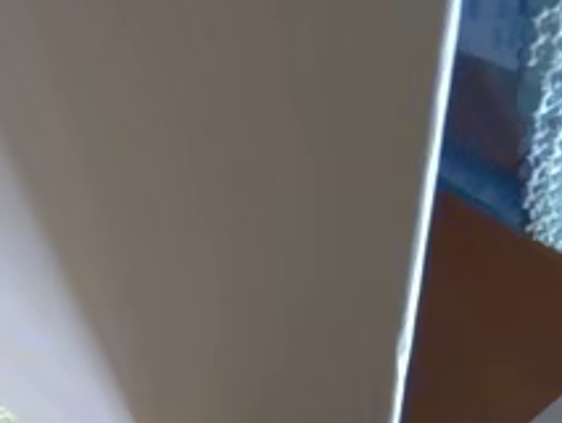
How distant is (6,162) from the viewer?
107 mm

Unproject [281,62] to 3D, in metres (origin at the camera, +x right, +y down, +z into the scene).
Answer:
(0.000, -0.011, 0.068)

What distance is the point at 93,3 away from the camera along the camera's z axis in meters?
0.083

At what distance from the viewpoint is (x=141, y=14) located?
0.257 feet

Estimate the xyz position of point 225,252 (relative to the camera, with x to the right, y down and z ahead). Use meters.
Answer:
(-0.005, 0.004, 0.081)

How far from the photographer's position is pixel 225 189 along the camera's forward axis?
0.078 m

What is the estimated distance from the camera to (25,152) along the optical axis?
0.336 feet

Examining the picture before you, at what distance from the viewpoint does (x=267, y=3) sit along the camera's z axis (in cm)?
6.7

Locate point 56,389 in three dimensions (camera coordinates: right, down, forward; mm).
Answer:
(-32, 26, 120)

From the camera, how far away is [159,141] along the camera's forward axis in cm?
8.2

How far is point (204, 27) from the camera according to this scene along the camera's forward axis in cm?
7.3

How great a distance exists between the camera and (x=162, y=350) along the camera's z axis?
0.312ft
